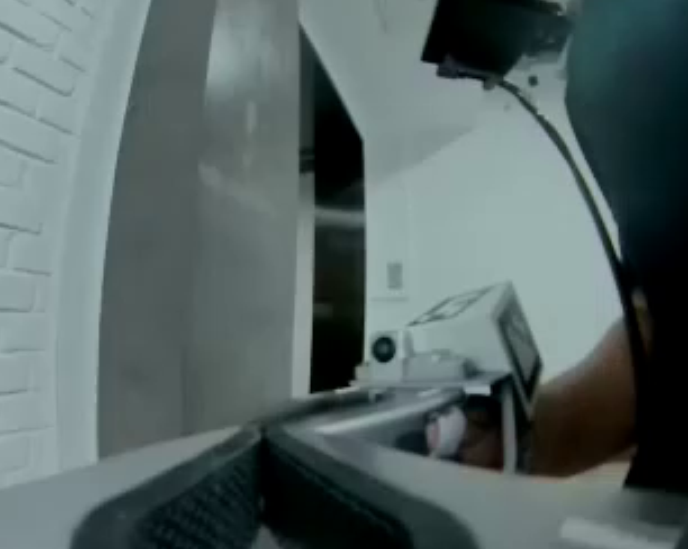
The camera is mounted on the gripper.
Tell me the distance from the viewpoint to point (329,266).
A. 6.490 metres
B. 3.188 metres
B.
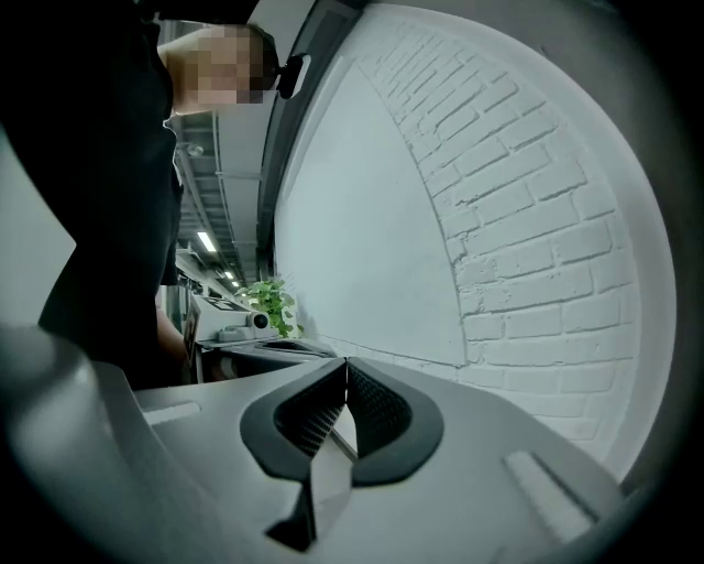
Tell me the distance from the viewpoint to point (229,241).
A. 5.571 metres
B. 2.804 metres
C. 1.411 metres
B.
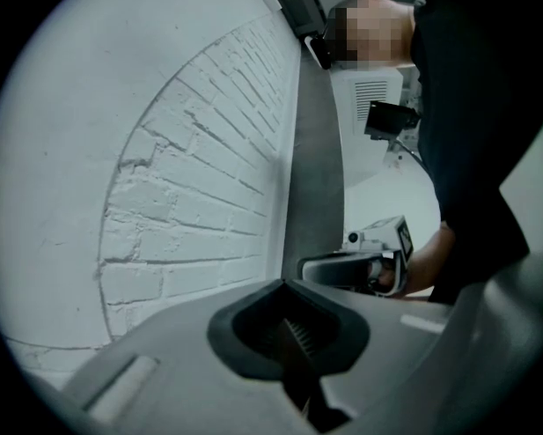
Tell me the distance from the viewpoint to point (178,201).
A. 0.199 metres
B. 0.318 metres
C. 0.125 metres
A.
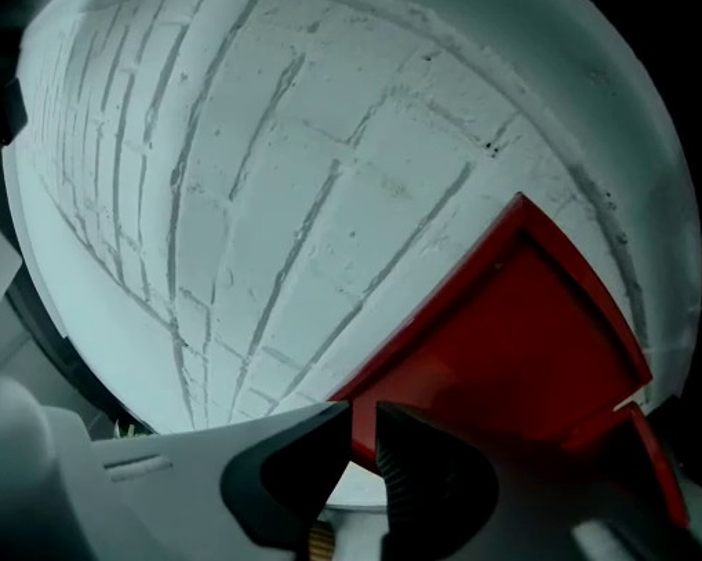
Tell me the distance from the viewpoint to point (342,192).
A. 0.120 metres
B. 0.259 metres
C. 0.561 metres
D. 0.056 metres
A.
